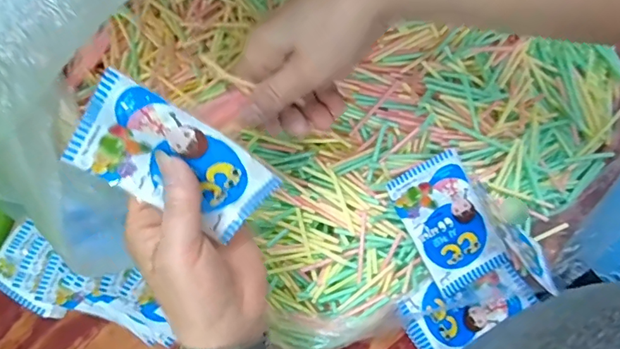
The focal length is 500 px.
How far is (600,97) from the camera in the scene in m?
0.466

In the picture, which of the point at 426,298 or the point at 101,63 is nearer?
the point at 426,298

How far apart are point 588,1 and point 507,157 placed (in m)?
0.188

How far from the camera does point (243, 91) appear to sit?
332 mm

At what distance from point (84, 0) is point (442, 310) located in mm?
343

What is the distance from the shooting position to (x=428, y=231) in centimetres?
41.8

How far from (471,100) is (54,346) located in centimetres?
42.7

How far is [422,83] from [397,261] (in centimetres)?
15.4

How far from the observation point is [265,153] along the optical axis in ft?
1.412

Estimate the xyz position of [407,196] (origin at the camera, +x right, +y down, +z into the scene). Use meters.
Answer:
(0.080, 0.018, 0.416)

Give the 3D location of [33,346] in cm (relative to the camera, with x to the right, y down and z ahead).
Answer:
(-24.5, 15.3, 43.9)

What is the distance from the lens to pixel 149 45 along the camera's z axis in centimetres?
46.1

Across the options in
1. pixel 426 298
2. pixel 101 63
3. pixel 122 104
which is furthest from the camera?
pixel 101 63

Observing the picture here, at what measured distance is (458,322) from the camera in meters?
0.418

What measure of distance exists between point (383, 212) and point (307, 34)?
176 mm

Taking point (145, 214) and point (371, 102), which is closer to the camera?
point (145, 214)

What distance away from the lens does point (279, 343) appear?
0.427 meters

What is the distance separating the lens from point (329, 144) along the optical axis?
0.435 metres

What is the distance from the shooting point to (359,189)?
420 mm

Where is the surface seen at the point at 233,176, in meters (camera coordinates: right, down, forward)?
(-0.043, 0.001, 0.281)

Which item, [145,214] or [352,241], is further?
[352,241]

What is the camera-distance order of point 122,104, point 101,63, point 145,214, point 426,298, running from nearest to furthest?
point 122,104
point 145,214
point 426,298
point 101,63

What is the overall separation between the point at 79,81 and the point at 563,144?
45.3 cm
